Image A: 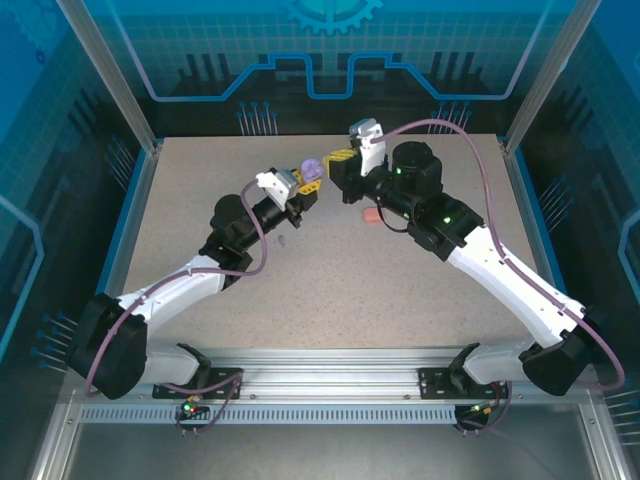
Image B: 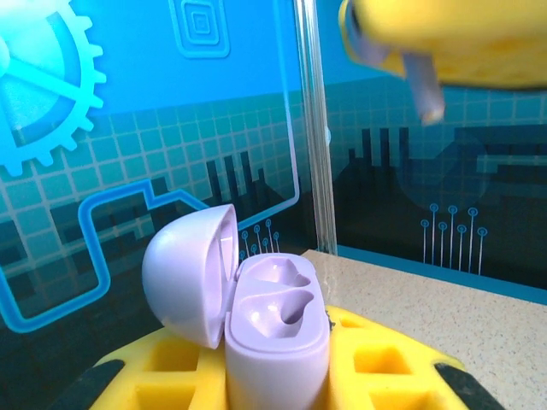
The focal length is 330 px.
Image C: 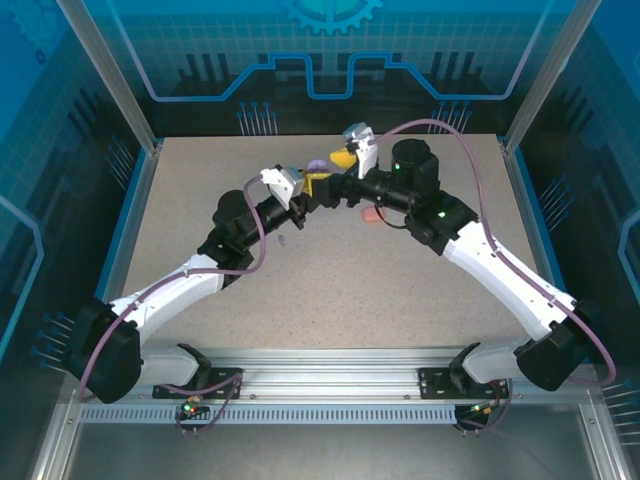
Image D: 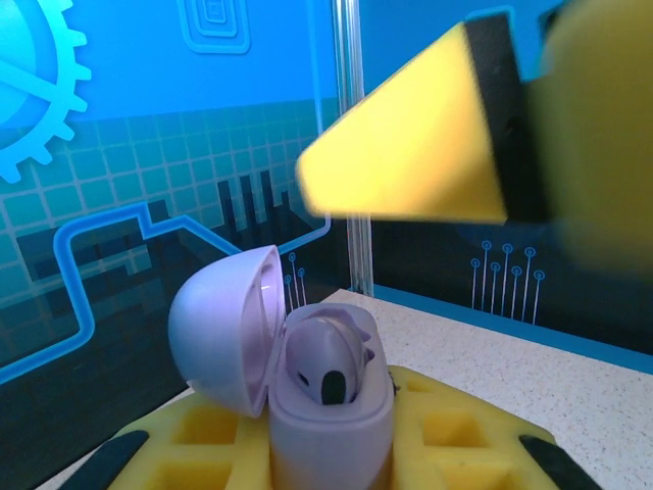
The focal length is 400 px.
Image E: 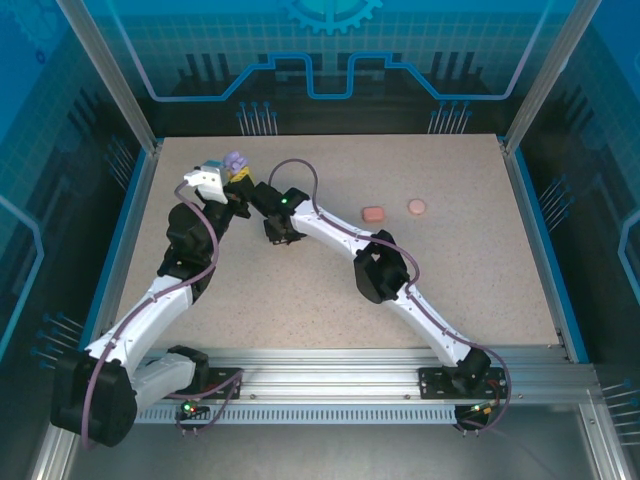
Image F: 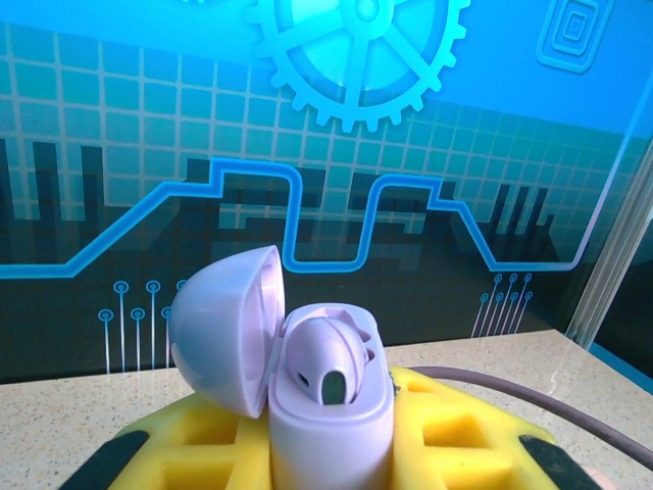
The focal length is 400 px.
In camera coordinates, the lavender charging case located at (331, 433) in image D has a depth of 6 cm.
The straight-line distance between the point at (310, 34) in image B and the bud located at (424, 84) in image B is 76 cm.
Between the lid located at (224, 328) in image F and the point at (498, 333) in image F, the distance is 81 cm.
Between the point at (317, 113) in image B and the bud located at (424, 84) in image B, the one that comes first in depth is the bud located at (424, 84) in image B.
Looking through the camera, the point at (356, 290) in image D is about 91 cm away.
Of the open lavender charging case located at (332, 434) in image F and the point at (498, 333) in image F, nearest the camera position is the open lavender charging case located at (332, 434) in image F.
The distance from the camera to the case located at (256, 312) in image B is 7 cm.
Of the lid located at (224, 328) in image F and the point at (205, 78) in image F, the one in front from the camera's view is the lid located at (224, 328) in image F.
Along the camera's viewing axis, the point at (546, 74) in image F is 59 cm out.
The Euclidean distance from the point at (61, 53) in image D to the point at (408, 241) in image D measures 64 cm.
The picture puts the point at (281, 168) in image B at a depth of 77 cm.
